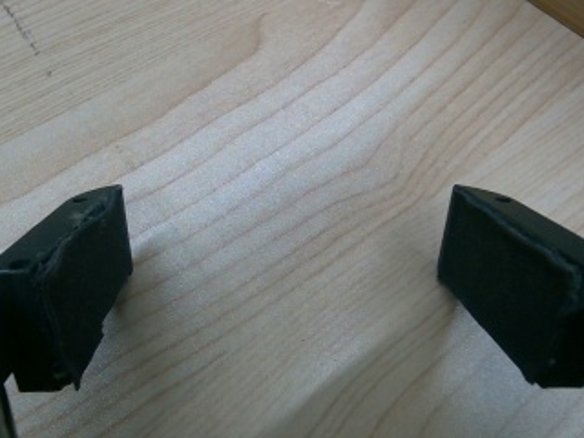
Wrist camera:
- So how far away from us is the surface at [453, 269] in this picture in cm? Number only.
= 9.2
- Is the surface at [535, 161] further back in the scene than the surface at [553, 351]? Answer yes or no.
= yes
- How far does the surface at [161, 115] sit from the surface at [453, 269] in cm? Number only.
= 9.0
